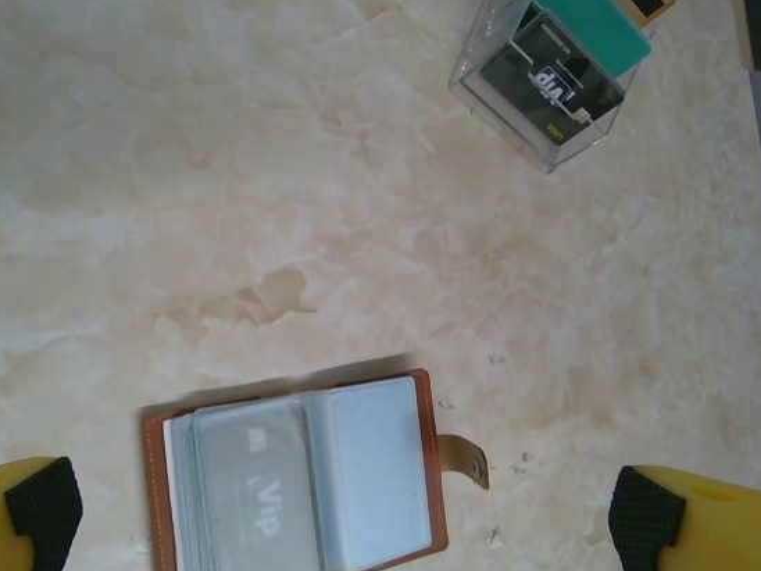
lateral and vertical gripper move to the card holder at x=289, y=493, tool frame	3 cm to the left, 14 cm down
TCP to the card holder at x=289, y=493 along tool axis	13 cm
